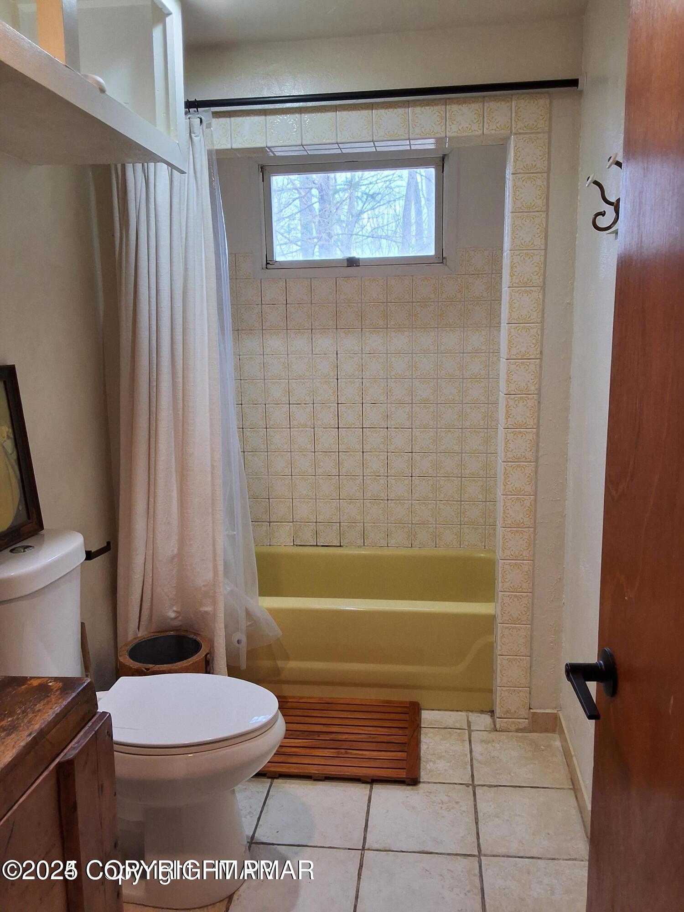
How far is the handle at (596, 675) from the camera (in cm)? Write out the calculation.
Endpoints: (574, 662), (596, 720)
Actual size: about 7.7 cm
Size in the image = sqrt((596 - 574)^2 + (720 - 662)^2) = 62 px
Focal length: about 740 px
Distance = focal length * actual size / size in the image = 740 * 7.7 / 62 = 91.9 cm
